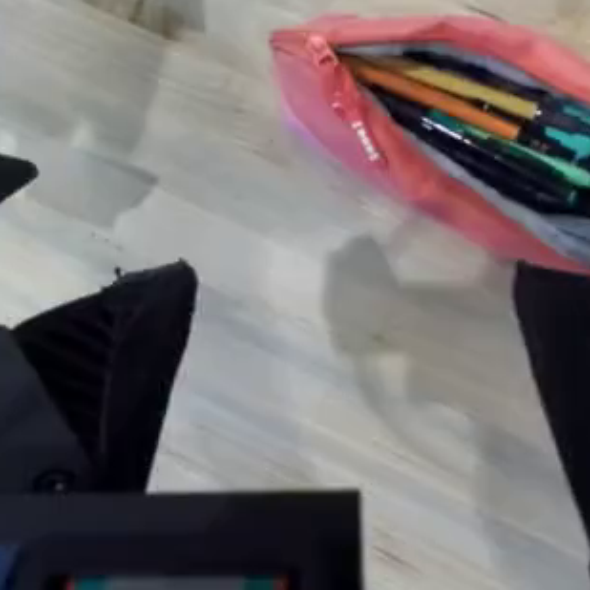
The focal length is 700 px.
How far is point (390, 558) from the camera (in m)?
0.447
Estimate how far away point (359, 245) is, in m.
0.442
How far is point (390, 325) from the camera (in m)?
0.441
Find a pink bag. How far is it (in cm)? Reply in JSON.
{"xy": [484, 144], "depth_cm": 39.1}
